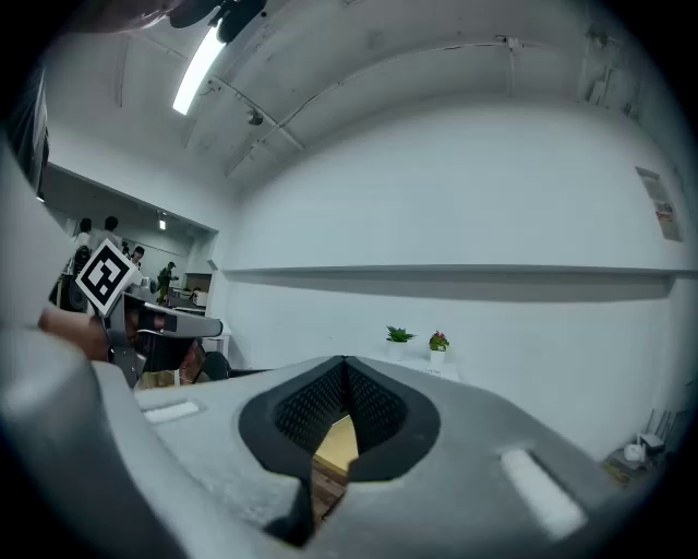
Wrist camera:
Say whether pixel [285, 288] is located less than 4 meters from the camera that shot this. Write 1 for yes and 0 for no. 1
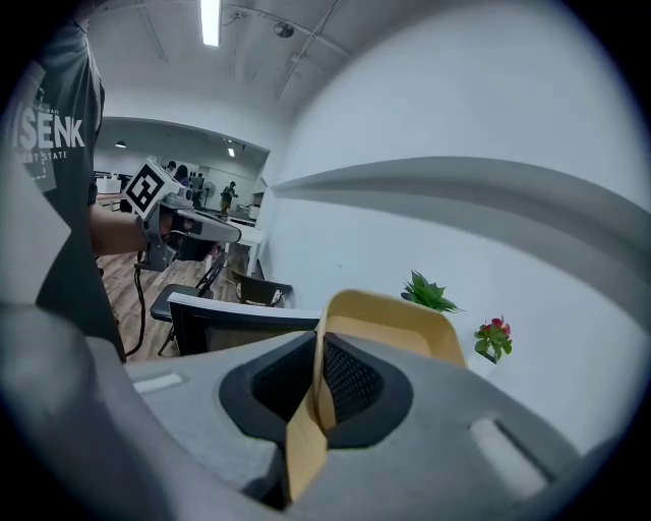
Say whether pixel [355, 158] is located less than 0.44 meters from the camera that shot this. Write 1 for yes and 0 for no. 0
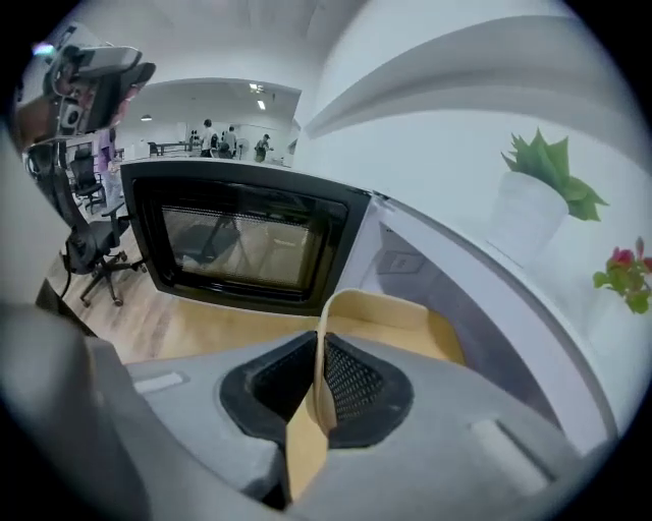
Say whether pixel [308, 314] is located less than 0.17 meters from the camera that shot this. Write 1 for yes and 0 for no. 0
